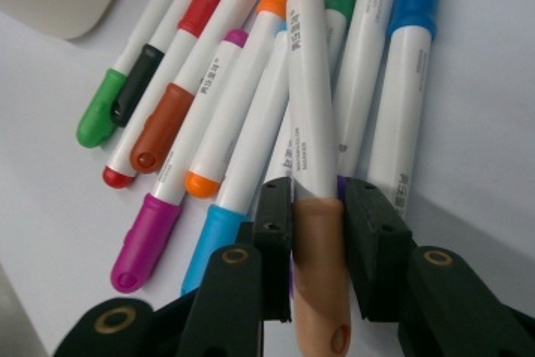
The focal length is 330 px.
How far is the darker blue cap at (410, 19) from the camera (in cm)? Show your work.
True size ≈ 1.7 cm
Opposite edges: (390, 19), (435, 19)
Apparent size = 435 − 390 = 45 px
Depth = focal length × true size / apparent size = 330 × 1.7 / 45 = 12.5 cm
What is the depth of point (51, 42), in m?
0.252
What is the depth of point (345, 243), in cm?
8.7
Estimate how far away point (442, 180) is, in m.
0.119
